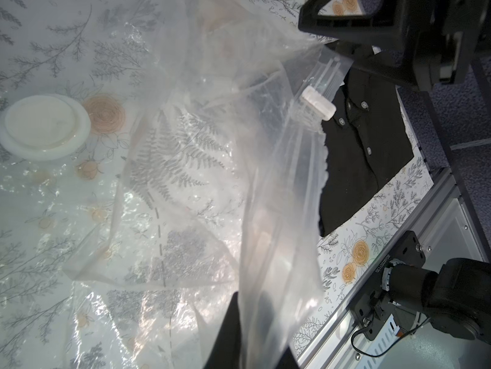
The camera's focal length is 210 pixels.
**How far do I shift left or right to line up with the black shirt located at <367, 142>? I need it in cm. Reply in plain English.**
Taken left-right from the claw, the black shirt located at <367, 142> is located 20.5 cm to the right.

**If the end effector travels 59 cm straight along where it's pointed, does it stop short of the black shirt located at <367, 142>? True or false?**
False.

